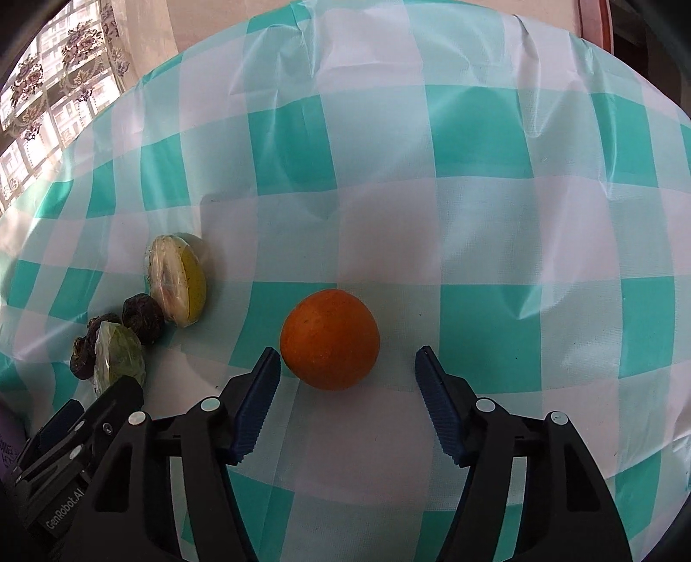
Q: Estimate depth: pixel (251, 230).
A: From where the picture was taken, pixel (251, 230) is about 0.164 meters away.
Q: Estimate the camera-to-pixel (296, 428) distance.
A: The distance between the lens and pixel (296, 428) is 0.112 meters.
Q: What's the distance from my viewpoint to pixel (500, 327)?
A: Pixel (500, 327) lies at roughly 0.117 meters from the camera.
